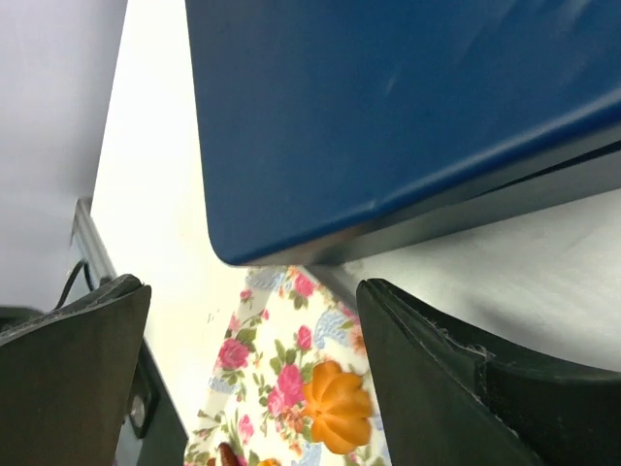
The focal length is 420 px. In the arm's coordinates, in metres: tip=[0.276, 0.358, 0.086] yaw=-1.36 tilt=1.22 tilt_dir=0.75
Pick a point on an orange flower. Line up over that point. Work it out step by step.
Orange flower: at (339, 402)
Spot straight below the gripper: (266, 283)
Error right in the image: about -0.017 m, ignoring height (the point only appears right of the landing spot because of the viewpoint)
Error up in the image: about -0.058 m
Image right, in the arm's axes = (cos(yaw), sin(yaw)) = (cos(-1.36), sin(-1.36)) = (0.209, -0.978)
Image up, in the arm's axes = (-sin(yaw), cos(yaw)) = (0.978, 0.209)
Move = error right * image right + error up * image up = -0.017 * (0.209, -0.978) + (-0.058) * (0.978, 0.209) = (-0.060, 0.005) m
Target = tip + move = (0.276, 0.358) + (-0.060, 0.005) = (0.216, 0.363) m
Distance to move = sqrt((-0.060)^2 + 0.005^2) = 0.060 m
Lined up before moving (within 0.02 m)? 0.060 >= 0.02, so no
